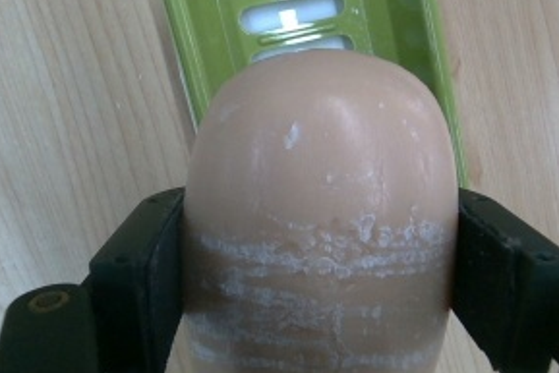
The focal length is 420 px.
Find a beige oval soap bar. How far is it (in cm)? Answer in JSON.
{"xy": [322, 190], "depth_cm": 7.4}
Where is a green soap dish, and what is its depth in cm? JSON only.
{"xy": [246, 16], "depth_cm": 16.6}
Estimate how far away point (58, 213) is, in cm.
17.1
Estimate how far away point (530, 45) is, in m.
0.19
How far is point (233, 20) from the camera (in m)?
0.17
